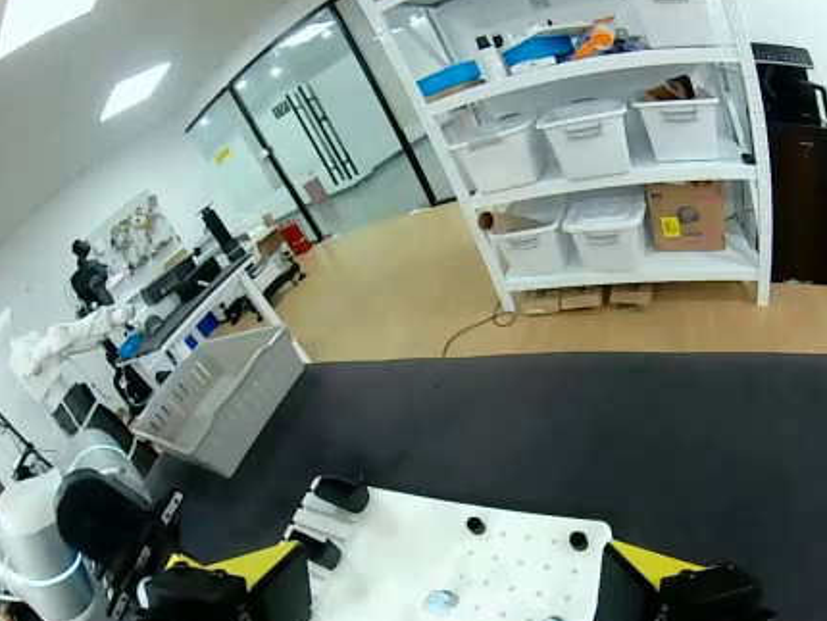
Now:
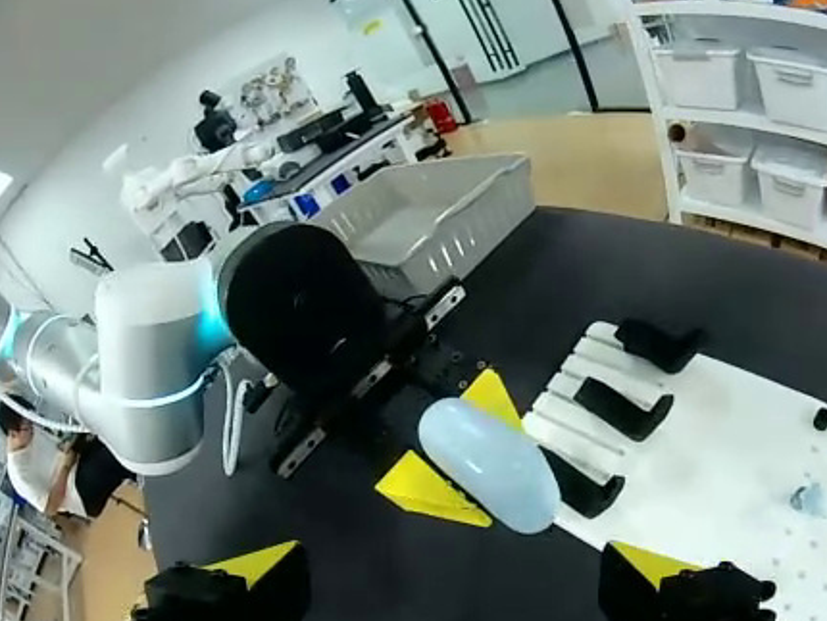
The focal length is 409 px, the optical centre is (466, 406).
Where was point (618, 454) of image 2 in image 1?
[321, 581]
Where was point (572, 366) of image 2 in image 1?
[298, 517]
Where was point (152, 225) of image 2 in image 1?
[41, 391]
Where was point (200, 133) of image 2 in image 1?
[76, 285]
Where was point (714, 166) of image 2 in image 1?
[529, 241]
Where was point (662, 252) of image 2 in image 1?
[390, 392]
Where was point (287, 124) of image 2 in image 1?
[155, 266]
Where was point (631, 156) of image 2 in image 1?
[467, 244]
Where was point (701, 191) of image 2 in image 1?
[523, 268]
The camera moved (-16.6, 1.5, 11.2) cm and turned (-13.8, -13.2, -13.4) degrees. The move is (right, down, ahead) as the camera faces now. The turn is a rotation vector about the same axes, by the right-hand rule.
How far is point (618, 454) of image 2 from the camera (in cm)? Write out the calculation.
Same point in image 1: (321, 581)
Lens distortion: too large to triangulate
Depth by eye ≈ 24.7 cm
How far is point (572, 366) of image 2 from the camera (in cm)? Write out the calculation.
Same point in image 1: (298, 517)
Lens distortion: too large to triangulate
Depth by eye ≈ 30.1 cm
